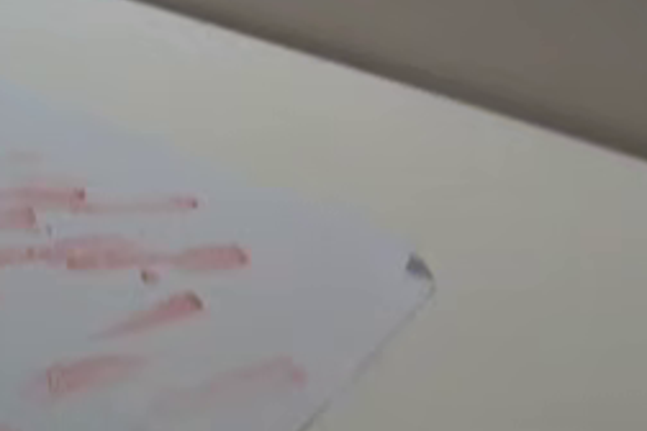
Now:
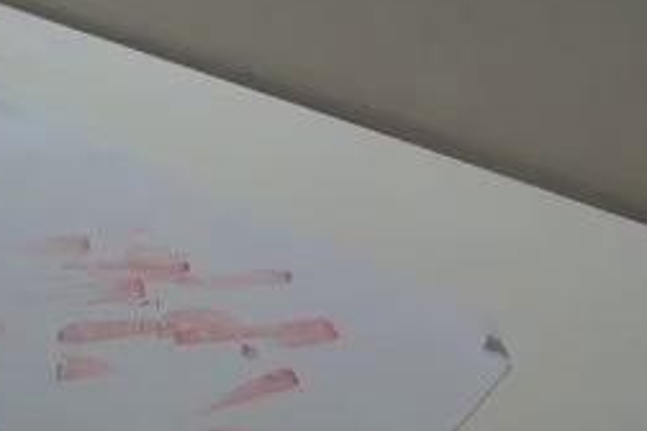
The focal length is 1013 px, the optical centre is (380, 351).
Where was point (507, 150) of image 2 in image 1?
[429, 83]
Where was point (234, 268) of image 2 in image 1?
[135, 195]
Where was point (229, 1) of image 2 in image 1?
out of view
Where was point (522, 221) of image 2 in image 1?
[446, 151]
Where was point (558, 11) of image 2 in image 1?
out of view
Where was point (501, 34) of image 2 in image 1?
out of view
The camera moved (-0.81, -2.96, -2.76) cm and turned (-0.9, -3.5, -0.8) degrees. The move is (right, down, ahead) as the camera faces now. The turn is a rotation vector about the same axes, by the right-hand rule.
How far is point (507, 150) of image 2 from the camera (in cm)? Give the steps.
In image 1: (429, 83)
Lens distortion: small
Without the rotation = (429, 83) rotated by (0.9, 3.5, 0.8) degrees = (496, 66)
Shift in y = 66 − 150 = -84 px
Pixels from centre = 66 − 351 = -285 px
Depth = (focal length × move down − pixels from centre × move ahead) / shift = (1013 × (-2.96) − (-285) × (-2.76)) / (-84) = (-2998.48 − 786.6) / (-84) = -3785.08 / (-84) = 45.1 cm
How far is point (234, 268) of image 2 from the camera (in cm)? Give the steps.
In image 1: (135, 195)
Lens distortion: small
Without the rotation = (135, 195) rotated by (0.9, 3.5, 0.8) degrees = (201, 178)
Shift in y = 178 − 268 = -90 px
Pixels from centre = 178 − 351 = -173 px
Depth = (focal length × move down − pixels from centre × move ahead) / shift = (1013 × (-2.96) − (-173) × (-2.76)) / (-90) = (-2998.48 − 477.48) / (-90) = -3475.96 / (-90) = 38.6 cm
